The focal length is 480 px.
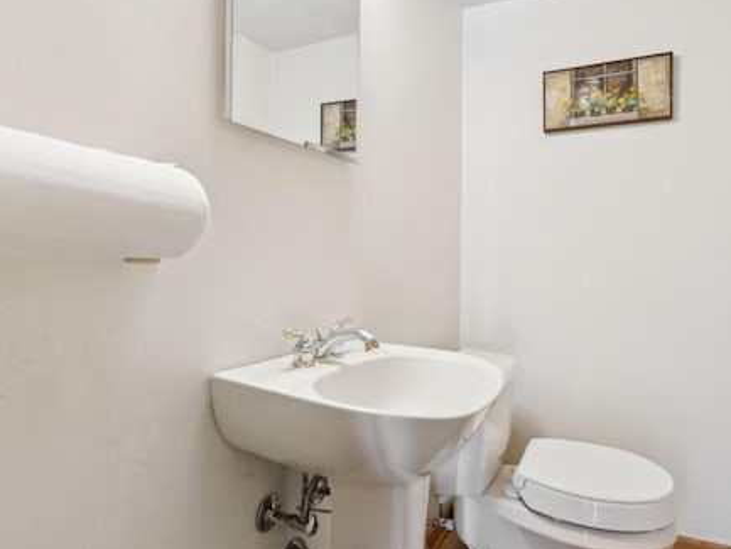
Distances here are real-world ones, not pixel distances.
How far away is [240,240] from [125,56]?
1.18 ft

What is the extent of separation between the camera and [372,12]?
137 cm

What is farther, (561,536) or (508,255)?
(508,255)

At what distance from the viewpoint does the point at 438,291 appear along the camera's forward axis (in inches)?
72.3

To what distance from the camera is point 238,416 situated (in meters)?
0.89

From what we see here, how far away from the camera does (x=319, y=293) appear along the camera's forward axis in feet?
3.91

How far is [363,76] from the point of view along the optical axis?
1.34 metres

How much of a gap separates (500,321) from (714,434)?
33.6 inches

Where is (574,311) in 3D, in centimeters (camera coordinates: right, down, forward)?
(84, 15, 185)

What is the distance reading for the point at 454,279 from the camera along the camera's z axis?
2.01m

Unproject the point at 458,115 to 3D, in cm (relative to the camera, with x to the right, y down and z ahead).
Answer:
(40, -67, 200)

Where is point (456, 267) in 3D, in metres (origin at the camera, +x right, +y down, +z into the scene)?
(0.40, -0.03, 2.03)

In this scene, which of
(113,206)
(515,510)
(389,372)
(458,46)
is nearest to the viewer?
(113,206)

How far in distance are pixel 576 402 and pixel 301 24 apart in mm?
1631

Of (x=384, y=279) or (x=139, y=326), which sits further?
(x=384, y=279)

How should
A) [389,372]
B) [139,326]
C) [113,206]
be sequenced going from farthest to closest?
[389,372]
[139,326]
[113,206]

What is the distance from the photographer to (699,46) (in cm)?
163

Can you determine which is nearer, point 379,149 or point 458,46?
point 379,149

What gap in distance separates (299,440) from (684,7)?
198 cm

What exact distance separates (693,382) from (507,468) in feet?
2.49

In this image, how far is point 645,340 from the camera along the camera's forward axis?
1.73 metres

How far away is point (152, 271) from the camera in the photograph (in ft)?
2.66

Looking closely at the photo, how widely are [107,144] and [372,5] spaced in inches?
37.2
